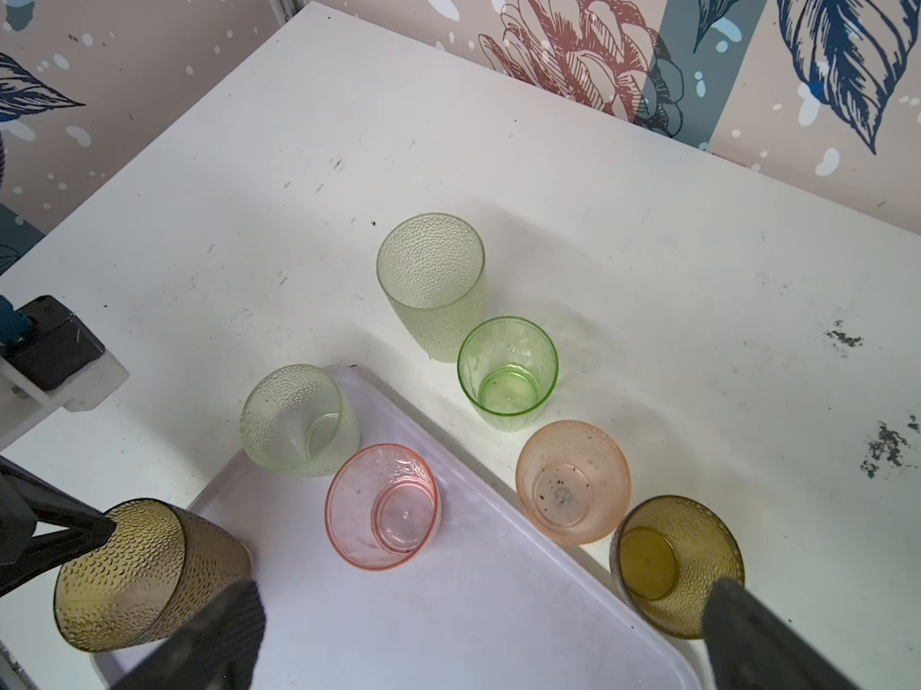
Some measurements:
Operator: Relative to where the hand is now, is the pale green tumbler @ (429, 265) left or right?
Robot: left
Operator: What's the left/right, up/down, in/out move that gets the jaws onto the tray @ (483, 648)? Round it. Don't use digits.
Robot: right zero centimetres; down twenty-four centimetres; forward thirteen centimetres
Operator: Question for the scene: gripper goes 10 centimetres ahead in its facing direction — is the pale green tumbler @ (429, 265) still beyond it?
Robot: yes
